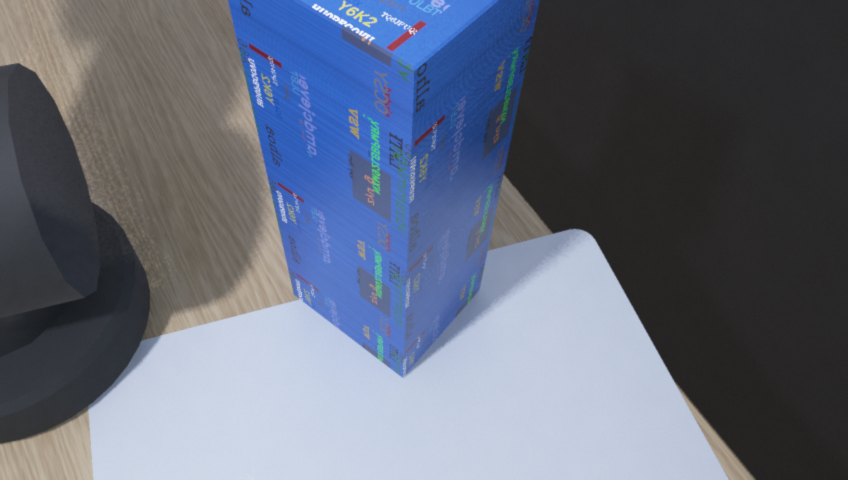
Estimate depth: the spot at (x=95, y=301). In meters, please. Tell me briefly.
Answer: Somewhere near 0.343 m.
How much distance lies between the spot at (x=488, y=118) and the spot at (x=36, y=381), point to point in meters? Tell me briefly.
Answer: Estimated: 0.234 m.
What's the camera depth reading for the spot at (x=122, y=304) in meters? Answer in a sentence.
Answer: It's 0.344 m away.
